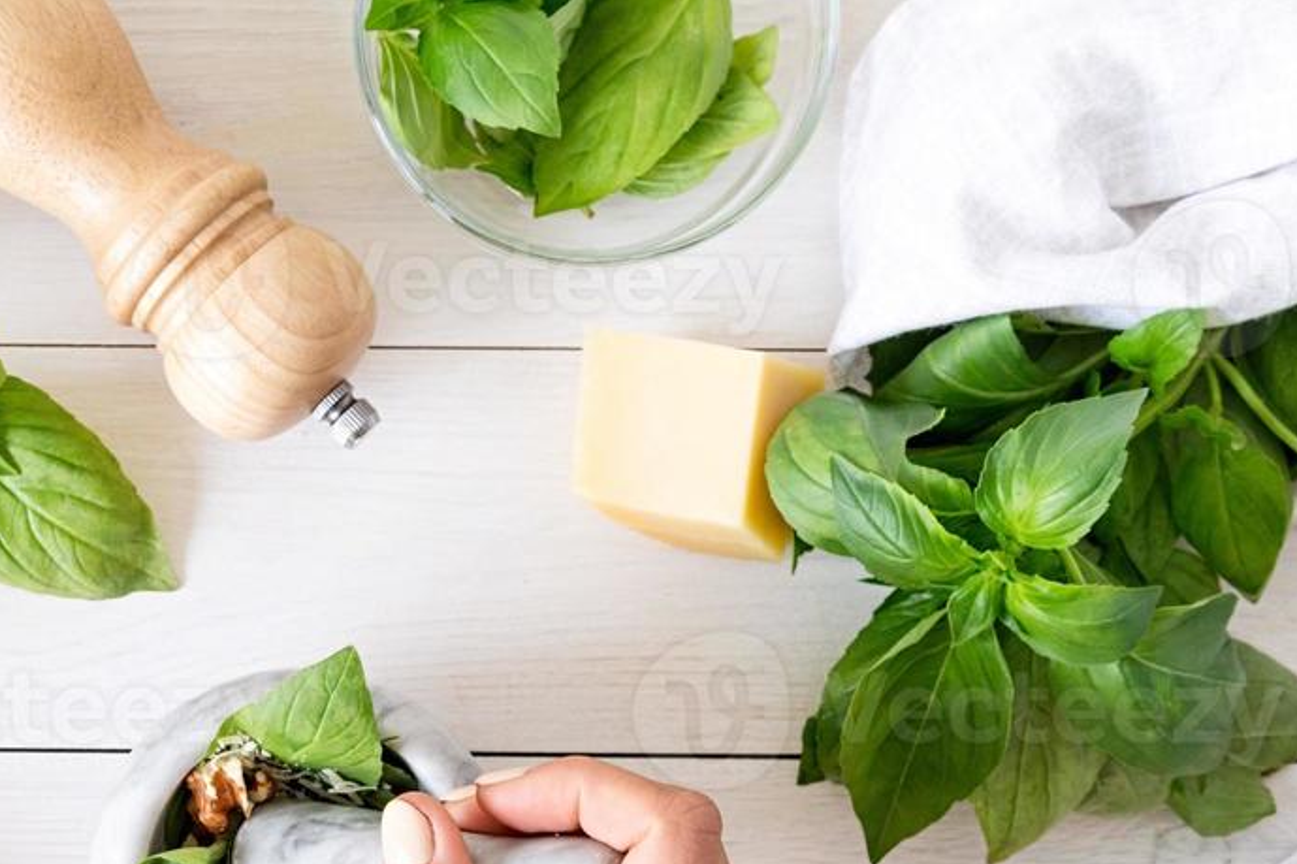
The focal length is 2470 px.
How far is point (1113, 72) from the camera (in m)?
0.565
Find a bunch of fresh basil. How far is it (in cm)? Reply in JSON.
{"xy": [1128, 541], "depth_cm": 57.3}
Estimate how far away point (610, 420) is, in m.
0.584
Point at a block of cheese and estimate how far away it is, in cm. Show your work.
Location: (684, 439)
Edges: (590, 334), (785, 541)
Apparent size = sqrt((785 - 590)**2 + (541 - 334)**2) = 284 px
Real size ~ 6.7 cm
Distance = focal length * real size / apparent size = 2470 * 6.7 / 284 = 58.3 cm
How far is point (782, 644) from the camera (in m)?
0.616
